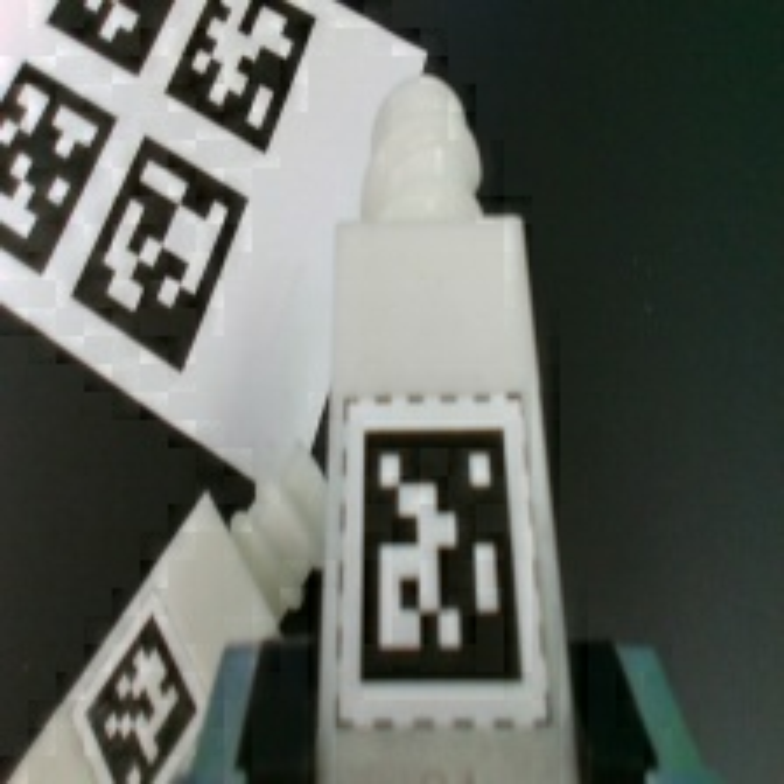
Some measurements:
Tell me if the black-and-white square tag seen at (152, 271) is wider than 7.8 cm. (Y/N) N
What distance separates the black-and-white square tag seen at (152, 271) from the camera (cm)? Roughly 20.7 cm.
